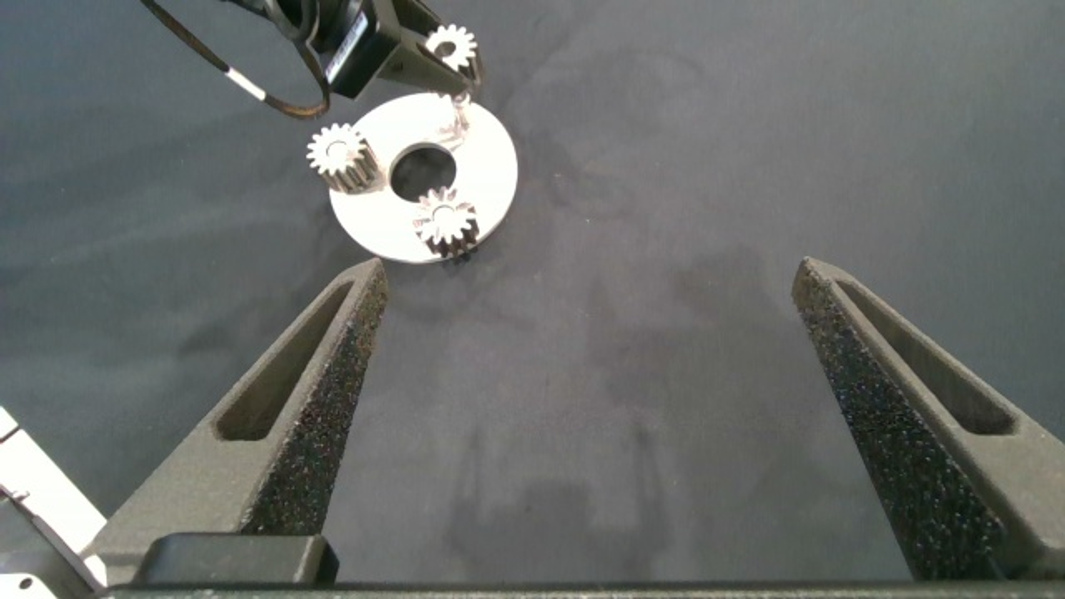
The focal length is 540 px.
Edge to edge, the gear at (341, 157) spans 47 mm.
